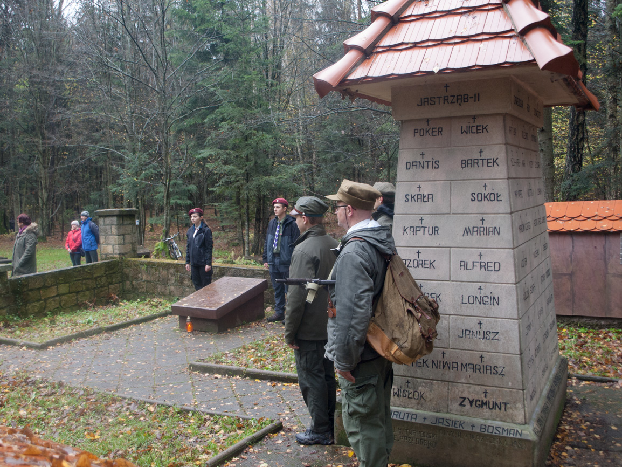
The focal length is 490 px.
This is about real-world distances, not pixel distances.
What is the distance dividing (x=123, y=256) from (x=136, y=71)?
8538 millimetres

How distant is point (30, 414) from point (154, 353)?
7.13ft

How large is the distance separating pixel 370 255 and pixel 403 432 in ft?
4.97

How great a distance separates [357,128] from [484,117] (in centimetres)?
1434

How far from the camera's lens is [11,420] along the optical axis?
187 inches

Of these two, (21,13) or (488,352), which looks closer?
(488,352)

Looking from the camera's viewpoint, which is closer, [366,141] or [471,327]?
[471,327]

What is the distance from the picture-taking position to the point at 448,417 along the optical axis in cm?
341

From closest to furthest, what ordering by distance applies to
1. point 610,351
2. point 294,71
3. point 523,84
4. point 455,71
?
1. point 455,71
2. point 523,84
3. point 610,351
4. point 294,71

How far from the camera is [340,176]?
65.2 ft

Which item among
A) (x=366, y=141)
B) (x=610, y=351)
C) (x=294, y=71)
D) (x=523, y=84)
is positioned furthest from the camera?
(x=294, y=71)

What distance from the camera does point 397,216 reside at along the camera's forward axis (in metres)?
3.63

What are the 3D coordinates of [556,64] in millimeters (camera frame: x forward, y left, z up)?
(2652, -1335, 919)

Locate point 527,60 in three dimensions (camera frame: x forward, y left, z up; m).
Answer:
(2.84, -1.26, 1.00)

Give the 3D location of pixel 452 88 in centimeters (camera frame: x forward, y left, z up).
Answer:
(342, -99, 101)

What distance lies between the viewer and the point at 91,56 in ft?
53.6

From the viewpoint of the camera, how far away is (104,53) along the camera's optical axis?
13898 millimetres

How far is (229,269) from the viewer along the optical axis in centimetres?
980

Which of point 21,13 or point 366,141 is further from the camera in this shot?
point 21,13

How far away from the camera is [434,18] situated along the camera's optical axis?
3.49 m

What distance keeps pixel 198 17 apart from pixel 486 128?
15.3 meters

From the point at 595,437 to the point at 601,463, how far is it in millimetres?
453

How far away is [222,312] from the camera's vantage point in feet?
25.3
